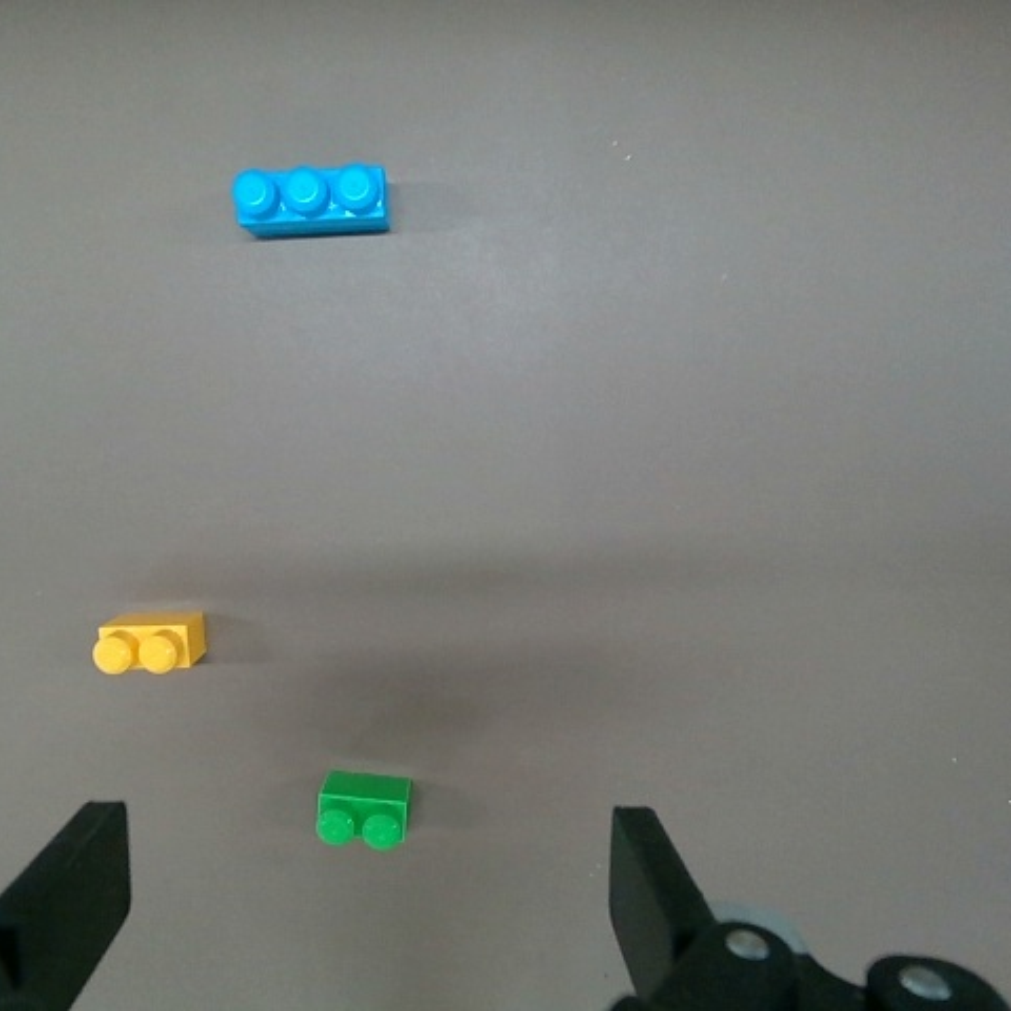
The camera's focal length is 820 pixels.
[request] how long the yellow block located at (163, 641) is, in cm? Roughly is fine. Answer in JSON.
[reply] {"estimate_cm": 7}
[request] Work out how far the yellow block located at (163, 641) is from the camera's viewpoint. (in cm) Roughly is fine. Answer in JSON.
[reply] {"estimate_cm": 55}
